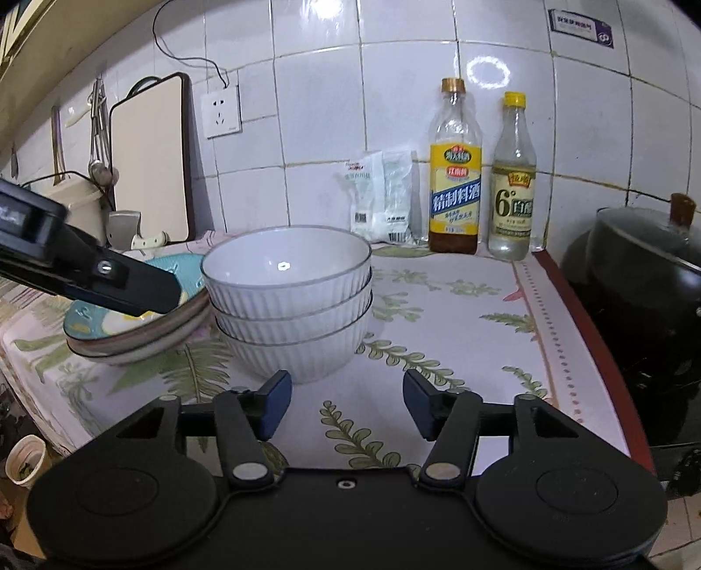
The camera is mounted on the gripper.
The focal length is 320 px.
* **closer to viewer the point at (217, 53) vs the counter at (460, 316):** the counter at (460, 316)
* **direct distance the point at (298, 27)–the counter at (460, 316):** 20.3 inches
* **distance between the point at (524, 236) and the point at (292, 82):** 17.4 inches
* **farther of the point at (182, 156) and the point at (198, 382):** the point at (182, 156)
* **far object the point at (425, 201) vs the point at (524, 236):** the point at (425, 201)
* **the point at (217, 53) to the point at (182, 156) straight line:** 8.5 inches
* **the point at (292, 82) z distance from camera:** 17.7 inches
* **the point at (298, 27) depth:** 15.5 inches
